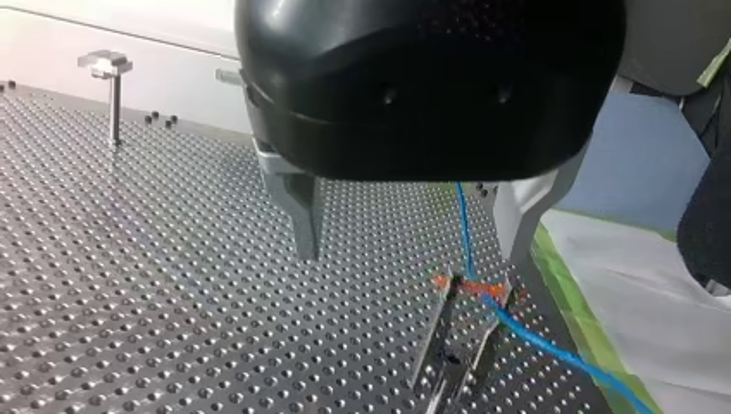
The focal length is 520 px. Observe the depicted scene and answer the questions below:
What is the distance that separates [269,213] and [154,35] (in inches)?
32.11

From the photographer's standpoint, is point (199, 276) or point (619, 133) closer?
point (199, 276)

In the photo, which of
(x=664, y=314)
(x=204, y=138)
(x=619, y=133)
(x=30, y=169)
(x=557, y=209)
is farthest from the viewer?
(x=619, y=133)

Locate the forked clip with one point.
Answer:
(466, 287)

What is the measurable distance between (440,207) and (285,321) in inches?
14.51

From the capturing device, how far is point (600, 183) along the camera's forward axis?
101.3cm

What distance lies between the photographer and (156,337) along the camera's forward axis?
1.250ft

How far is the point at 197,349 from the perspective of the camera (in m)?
0.38

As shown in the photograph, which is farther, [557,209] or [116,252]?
[557,209]

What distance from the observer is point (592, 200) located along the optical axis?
97.6cm

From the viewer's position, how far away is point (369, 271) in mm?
536

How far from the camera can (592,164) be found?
1.05 m

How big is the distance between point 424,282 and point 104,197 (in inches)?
13.55

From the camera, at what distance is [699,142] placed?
1.15 meters

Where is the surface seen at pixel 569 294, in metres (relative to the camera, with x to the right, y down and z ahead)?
(0.225, 0.080, 0.595)

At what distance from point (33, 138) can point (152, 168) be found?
14.6 cm

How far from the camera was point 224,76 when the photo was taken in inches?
48.27

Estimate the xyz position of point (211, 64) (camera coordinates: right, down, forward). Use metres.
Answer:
(-0.376, -0.372, 1.233)
